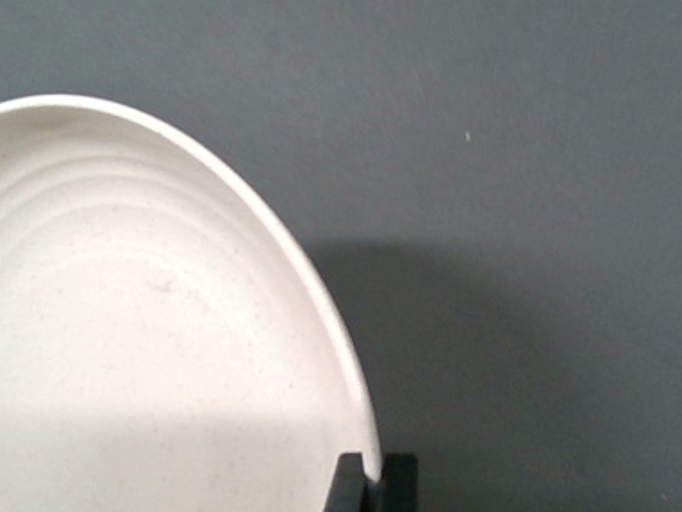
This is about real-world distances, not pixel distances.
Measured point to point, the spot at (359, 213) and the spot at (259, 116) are 6 centimeters apart.
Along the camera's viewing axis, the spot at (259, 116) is 29 centimeters out.
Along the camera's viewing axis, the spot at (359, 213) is 27 centimeters out.
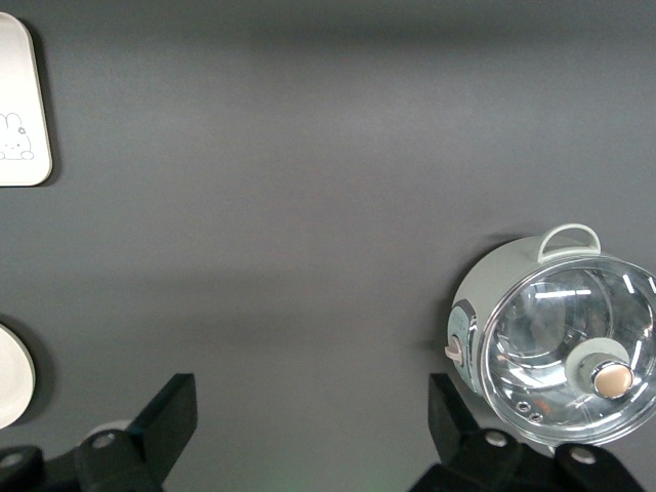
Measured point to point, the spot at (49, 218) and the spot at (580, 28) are 77 centimeters apart.
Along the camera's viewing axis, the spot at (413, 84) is 53 centimeters out.
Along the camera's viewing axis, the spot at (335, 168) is 55 centimeters out.
